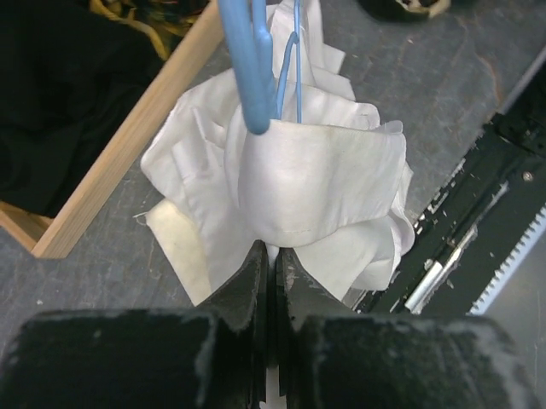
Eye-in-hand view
From the camera's point of view, how much farther is the spot at pixel [21, 123] than the shirt at [316, 179] in inches? Answer in JSON.
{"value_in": 11.2}
distance camera the spot at pixel [121, 239]
I need it in inches. Answer in JSON.
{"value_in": 19.8}
Which lies at the greater depth: the spot at pixel [345, 384] or the spot at pixel [201, 163]? Answer in JSON.
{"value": "spot at pixel [201, 163]"}
how far away is the spot at pixel [183, 249] from the camera in this shot
I need it in inches. Answer in JSON.
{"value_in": 18.6}
Which of the two, the spot at pixel [180, 116] or the spot at pixel [490, 140], is further from the camera? Answer in JSON.
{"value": "spot at pixel [180, 116]"}
how far is the shirt at [316, 179] from the spot at pixel [201, 163] in real life
I need it in inches. Answer in JSON.
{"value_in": 14.6}
